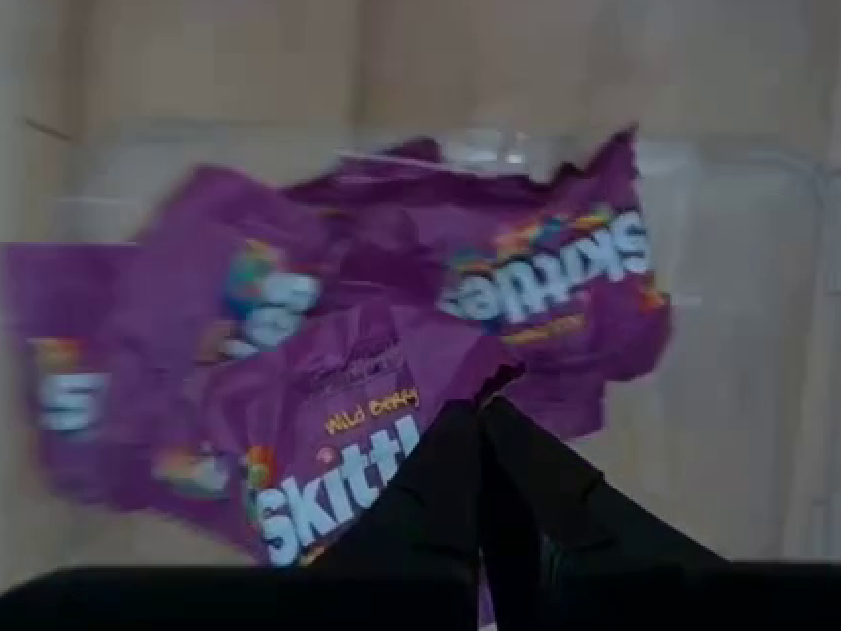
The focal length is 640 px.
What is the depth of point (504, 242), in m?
0.15
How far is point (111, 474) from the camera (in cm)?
15.9
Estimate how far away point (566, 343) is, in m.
0.15
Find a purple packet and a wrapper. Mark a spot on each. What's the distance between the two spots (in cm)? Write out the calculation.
Purple packet: pixel (335, 458), depth ~ 14.1 cm
Wrapper: pixel (433, 384), depth ~ 13.9 cm
Gap in the image plane ~ 2.7 cm
Depth gap = 14.1 - 13.9 = 0.2 cm
Straight-line distance = sqrt(gap in the image plane**2 + depth gap**2) = sqrt(2.7**2 + 0.2**2) = 2.7 cm
